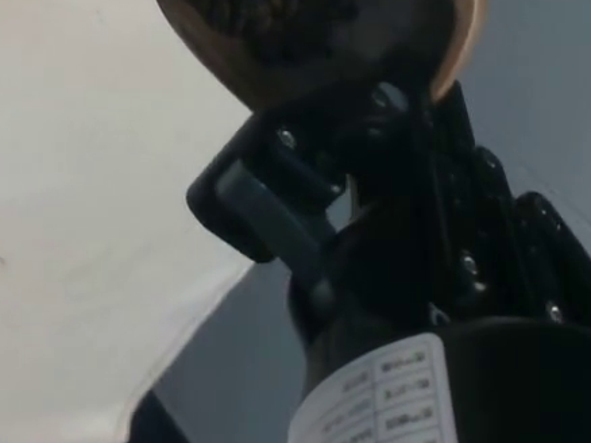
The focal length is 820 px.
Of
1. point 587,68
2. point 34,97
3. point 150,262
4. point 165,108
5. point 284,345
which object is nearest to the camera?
point 34,97

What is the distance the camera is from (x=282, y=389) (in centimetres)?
144.8

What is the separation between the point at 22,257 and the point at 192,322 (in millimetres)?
266

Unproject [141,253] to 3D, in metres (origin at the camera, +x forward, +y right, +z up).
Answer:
(0.600, -0.113, -0.023)

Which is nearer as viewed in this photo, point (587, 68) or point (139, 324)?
point (139, 324)

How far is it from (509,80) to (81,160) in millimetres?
857

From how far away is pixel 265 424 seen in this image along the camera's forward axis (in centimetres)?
147.1

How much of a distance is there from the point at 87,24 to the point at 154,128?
107mm

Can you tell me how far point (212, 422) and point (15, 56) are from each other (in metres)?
1.23

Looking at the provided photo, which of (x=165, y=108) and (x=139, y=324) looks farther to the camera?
(x=139, y=324)

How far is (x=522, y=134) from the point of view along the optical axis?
119.6 centimetres

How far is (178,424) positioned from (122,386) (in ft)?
2.82

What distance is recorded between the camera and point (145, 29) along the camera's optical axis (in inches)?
17.06

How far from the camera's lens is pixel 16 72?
39.6 centimetres

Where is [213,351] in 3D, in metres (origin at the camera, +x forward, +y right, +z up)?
(1.517, -0.150, -0.240)

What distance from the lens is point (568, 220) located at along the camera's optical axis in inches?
46.29

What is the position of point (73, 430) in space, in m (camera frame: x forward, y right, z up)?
(0.750, -0.200, -0.188)

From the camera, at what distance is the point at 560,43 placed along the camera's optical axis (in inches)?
45.35

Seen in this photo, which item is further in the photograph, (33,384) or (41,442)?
(41,442)

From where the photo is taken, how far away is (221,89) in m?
0.52

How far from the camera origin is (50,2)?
0.38 metres

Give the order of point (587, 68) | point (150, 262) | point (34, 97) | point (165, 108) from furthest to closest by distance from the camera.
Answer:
1. point (587, 68)
2. point (150, 262)
3. point (165, 108)
4. point (34, 97)

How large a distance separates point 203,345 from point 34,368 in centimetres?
91.8
